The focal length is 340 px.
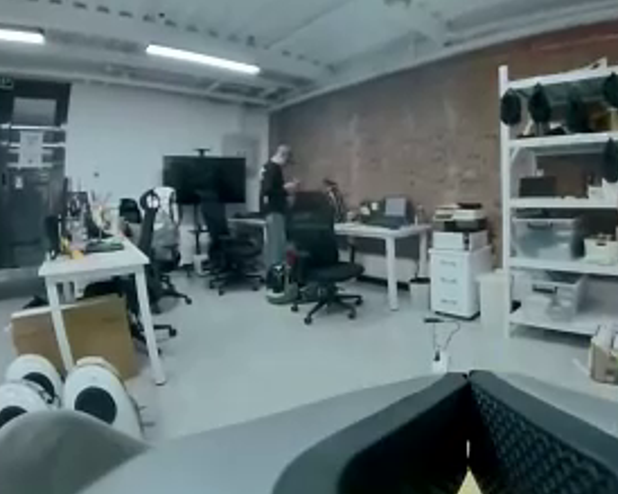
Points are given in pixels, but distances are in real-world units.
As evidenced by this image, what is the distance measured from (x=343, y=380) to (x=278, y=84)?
4.052 metres

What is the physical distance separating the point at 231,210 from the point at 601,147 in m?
5.023

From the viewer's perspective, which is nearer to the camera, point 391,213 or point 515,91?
point 515,91

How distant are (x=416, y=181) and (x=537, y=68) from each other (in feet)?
5.530

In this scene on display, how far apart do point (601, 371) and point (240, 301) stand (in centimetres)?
339.4

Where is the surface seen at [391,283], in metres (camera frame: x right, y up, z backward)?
(0.725, -0.341, -3.105)

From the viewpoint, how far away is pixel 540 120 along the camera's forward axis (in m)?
1.703

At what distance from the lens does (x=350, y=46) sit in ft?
11.987

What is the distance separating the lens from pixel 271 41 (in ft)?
12.149

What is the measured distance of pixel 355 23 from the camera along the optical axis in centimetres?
307.3

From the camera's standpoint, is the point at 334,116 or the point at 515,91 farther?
the point at 334,116

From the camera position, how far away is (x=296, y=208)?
341.0 centimetres

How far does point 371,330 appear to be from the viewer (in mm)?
2782

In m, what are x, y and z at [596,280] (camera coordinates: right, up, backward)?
(2.016, -0.330, -1.876)

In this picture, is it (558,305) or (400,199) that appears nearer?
(558,305)

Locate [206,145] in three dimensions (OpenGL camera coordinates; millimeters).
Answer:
(-1558, 1426, -5211)

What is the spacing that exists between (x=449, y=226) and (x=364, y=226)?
90.7 centimetres

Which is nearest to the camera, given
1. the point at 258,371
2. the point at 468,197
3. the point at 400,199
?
the point at 258,371

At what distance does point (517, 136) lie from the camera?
2.076m

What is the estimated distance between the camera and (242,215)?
17.786ft

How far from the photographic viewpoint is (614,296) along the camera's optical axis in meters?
1.764

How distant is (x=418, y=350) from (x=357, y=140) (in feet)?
8.810

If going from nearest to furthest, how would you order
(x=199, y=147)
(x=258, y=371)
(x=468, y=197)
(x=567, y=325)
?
(x=567, y=325), (x=258, y=371), (x=468, y=197), (x=199, y=147)
